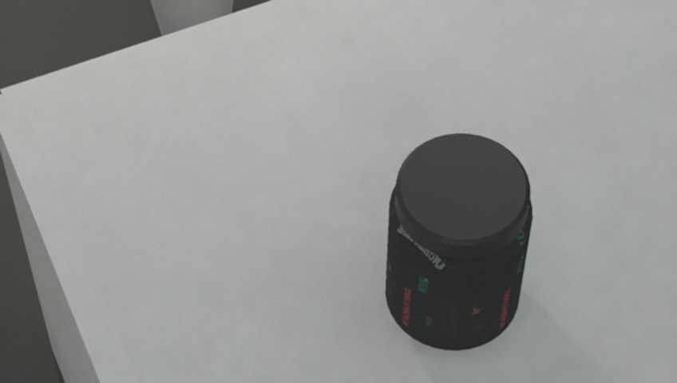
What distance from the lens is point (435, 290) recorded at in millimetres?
844

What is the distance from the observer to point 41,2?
135.0 cm

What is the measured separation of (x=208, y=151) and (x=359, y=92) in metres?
0.084

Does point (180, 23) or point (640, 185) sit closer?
point (640, 185)

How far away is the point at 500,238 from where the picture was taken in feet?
2.680

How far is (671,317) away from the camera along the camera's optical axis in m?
0.904

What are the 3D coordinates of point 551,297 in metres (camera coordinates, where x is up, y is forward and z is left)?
(-0.051, 0.910, -0.102)

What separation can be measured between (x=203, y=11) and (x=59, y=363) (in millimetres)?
261

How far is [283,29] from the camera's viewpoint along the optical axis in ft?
3.275

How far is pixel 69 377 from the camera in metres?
1.116

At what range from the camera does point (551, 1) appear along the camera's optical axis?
1008 millimetres

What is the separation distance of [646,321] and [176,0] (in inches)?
18.78

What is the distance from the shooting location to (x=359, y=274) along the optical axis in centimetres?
91.7

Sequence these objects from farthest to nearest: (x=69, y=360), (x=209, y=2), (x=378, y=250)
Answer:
(x=209, y=2)
(x=69, y=360)
(x=378, y=250)

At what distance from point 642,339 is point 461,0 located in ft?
0.718

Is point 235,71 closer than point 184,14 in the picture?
Yes

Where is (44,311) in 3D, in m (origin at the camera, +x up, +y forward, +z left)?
(-0.072, 1.138, 0.176)

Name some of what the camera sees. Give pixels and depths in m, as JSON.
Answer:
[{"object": "jar", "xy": [457, 241], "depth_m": 0.813}]
